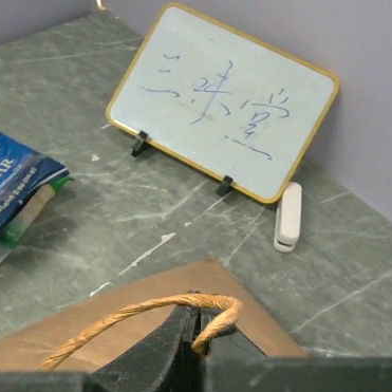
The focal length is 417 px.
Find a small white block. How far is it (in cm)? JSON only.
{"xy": [290, 218], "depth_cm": 57.2}
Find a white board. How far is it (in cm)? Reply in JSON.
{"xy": [223, 100], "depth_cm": 61.5}
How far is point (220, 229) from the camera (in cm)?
59.1
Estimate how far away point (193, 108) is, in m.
0.619
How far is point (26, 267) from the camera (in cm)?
51.6
